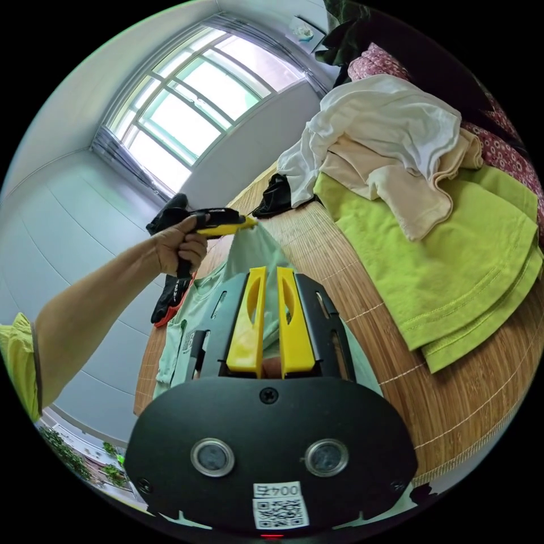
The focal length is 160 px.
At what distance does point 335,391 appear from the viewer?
0.045 m

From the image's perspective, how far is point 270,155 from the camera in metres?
1.632

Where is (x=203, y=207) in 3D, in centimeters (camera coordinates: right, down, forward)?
(-101.7, -102.7, 204.2)

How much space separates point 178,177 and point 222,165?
727 mm

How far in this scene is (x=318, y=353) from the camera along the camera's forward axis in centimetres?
6.4

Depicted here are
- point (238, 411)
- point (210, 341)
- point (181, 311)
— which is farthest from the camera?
point (181, 311)

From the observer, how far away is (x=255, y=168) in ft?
5.707

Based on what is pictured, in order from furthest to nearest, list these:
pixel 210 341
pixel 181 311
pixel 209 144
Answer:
pixel 209 144 > pixel 181 311 > pixel 210 341

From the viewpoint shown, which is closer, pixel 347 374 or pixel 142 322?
pixel 347 374

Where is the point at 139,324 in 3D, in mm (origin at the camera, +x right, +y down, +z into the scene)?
(-1230, 430, 1099)

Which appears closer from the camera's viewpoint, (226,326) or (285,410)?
(285,410)

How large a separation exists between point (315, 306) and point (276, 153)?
2.180 meters

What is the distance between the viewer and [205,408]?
0.130 ft

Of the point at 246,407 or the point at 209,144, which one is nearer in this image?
the point at 246,407

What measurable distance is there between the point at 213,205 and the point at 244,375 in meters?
2.403

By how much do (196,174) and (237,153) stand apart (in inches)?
24.78

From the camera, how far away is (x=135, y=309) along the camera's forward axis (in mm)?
1138

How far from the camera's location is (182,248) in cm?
23.0

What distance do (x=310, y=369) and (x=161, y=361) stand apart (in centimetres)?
54.8

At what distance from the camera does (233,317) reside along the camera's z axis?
79 mm

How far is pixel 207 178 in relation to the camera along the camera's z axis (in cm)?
179.9

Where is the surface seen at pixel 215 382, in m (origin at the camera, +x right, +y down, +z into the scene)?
(-0.021, 0.038, 0.048)

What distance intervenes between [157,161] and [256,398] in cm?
287.5
